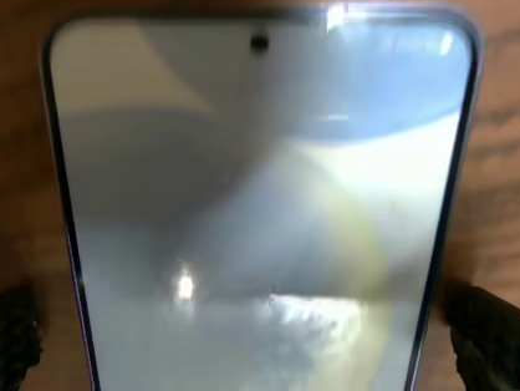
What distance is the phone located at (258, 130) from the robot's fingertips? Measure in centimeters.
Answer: Approximately 4.6 cm.
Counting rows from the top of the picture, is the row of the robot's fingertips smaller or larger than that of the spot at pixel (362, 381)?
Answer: Smaller.
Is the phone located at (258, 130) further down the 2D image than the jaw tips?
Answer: No.
